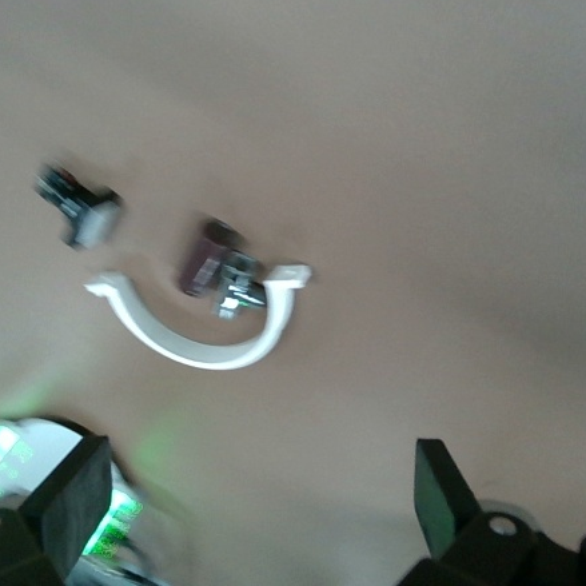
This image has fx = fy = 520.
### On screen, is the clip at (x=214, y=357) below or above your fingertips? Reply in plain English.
In the photo, the clip at (x=214, y=357) is above the fingertips.

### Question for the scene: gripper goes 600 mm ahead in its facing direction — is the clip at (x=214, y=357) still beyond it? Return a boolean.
False

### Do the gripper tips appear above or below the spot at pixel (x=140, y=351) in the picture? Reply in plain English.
In the picture, the gripper tips are below the spot at pixel (x=140, y=351).

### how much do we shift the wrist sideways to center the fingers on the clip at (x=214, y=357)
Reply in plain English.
With respect to the gripper tips, the lateral displacement of the clip at (x=214, y=357) is 63 mm left.

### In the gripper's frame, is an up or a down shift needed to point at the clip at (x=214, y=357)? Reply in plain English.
In the gripper's own frame, pointing straight at the clip at (x=214, y=357) requires the gripper to move down.

